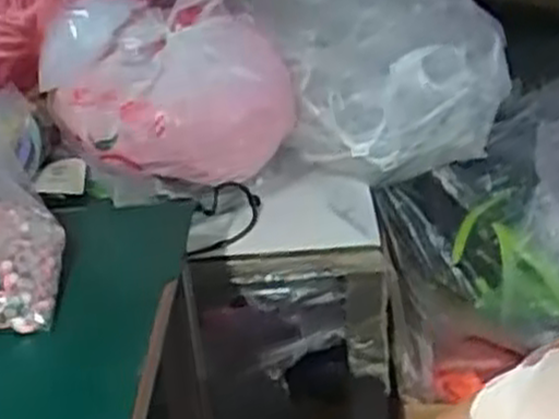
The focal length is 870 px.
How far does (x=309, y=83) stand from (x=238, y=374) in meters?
0.345

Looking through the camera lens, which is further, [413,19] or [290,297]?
[413,19]

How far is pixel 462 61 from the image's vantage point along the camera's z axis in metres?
1.013

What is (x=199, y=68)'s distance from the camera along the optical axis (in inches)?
35.44

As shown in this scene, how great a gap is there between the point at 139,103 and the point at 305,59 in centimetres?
23.0

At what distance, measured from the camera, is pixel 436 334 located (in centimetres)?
97.7

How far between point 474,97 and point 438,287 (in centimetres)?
21.8

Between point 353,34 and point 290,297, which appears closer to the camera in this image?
point 290,297

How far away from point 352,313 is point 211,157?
0.711 ft

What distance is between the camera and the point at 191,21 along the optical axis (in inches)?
37.35

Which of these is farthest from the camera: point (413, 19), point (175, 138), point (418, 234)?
point (413, 19)

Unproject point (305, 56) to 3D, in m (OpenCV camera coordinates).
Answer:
(0.030, -0.179, 1.015)

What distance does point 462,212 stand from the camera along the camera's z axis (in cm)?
96.1

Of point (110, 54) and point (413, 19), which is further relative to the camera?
point (413, 19)

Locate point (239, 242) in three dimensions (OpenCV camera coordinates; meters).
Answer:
(-0.041, 0.034, 0.891)

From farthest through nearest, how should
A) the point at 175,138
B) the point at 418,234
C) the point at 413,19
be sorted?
the point at 413,19
the point at 418,234
the point at 175,138

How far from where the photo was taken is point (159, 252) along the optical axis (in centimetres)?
79.5

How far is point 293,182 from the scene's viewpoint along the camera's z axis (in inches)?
40.07

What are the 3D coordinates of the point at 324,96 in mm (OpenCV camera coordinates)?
(53, -134, 1033)

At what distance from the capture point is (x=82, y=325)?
2.473 ft

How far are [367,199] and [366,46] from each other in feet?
0.672

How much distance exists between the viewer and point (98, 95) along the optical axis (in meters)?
0.889

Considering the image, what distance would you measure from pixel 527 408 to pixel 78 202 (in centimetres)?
66.0
